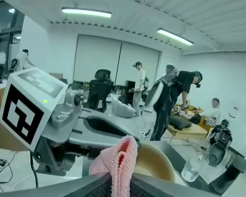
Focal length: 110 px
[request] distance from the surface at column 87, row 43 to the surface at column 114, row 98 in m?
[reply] 2.69
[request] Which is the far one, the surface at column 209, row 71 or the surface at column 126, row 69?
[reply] surface at column 126, row 69
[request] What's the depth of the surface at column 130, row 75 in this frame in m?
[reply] 4.64
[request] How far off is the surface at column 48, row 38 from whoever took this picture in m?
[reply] 3.57
